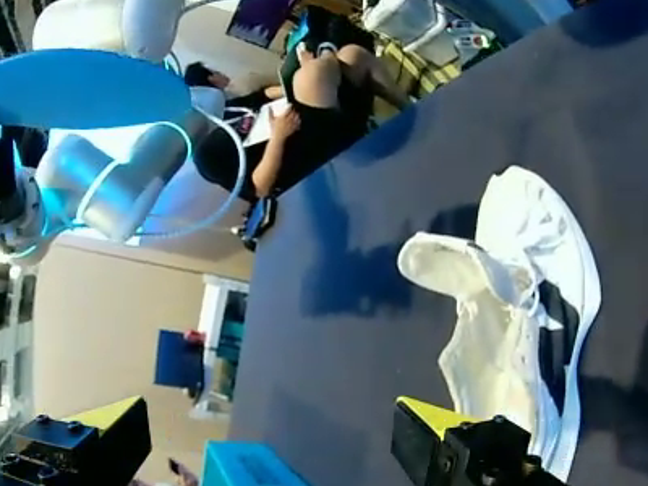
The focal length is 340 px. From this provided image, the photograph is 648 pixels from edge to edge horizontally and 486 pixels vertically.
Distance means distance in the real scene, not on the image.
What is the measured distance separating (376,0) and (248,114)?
0.875 meters

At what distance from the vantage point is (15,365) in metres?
4.068

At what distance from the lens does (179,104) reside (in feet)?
0.674

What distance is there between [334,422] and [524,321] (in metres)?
0.402

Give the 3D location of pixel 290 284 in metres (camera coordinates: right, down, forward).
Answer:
(-0.075, 0.094, 0.776)

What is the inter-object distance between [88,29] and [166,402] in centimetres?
253.7

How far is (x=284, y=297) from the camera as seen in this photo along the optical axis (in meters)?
0.788

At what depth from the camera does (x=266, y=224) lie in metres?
0.980

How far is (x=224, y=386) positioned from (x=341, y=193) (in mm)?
1493

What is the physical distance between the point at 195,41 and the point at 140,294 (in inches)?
76.67

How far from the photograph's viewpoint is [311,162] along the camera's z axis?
1.273 meters

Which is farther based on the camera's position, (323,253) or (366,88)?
(366,88)

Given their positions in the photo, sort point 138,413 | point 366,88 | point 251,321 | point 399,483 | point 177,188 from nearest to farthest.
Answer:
point 138,413
point 399,483
point 251,321
point 366,88
point 177,188

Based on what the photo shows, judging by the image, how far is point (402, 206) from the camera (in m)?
0.488

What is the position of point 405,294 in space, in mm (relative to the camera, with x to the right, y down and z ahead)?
(109, 65, 442)

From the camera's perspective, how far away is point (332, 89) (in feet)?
3.742

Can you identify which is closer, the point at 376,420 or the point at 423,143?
the point at 376,420

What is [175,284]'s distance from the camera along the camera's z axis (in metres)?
2.161

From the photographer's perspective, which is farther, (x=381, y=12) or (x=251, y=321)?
(x=381, y=12)

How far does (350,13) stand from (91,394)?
351.6 cm

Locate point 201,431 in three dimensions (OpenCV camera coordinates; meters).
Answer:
(-0.919, 1.470, 2.252)

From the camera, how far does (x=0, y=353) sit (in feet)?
12.677

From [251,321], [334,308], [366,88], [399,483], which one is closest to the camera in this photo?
[399,483]
